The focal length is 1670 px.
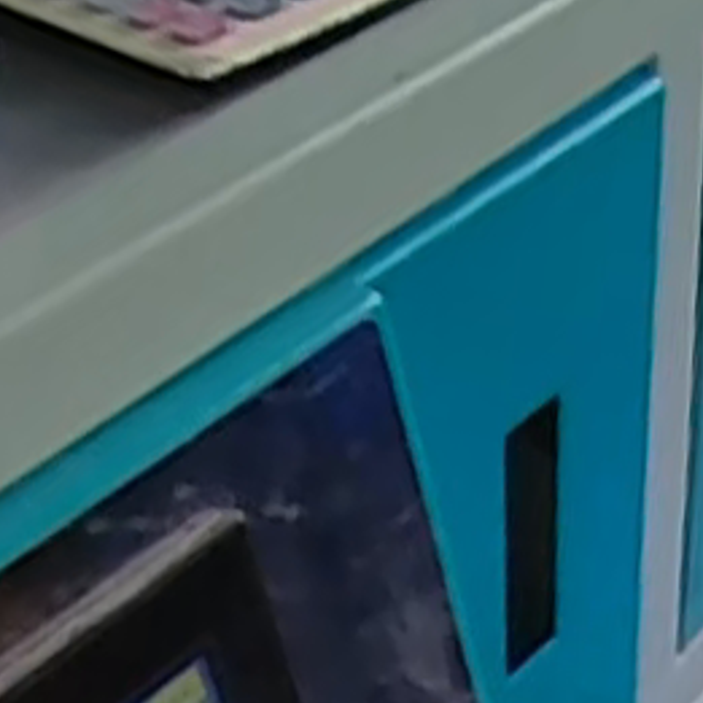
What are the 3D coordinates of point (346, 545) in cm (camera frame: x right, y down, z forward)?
(-0.1, 5.2, 44.8)

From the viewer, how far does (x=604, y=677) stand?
26.69 inches

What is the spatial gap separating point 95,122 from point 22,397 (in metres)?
0.102

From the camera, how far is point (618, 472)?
642 millimetres

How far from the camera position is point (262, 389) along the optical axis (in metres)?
0.417

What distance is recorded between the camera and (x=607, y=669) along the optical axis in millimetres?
680

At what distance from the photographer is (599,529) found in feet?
2.114

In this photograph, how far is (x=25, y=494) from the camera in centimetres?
38.7

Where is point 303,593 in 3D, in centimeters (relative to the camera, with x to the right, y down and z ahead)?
(-1.3, 6.4, 43.7)

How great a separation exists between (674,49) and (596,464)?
150 millimetres

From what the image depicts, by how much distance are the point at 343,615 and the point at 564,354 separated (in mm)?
150

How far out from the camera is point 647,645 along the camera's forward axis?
0.708 meters

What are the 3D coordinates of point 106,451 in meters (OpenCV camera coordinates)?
(-0.059, 0.024, 0.400)

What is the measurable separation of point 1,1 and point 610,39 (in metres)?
0.195

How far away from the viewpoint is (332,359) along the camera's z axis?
0.442 m

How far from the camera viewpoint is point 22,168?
0.451m
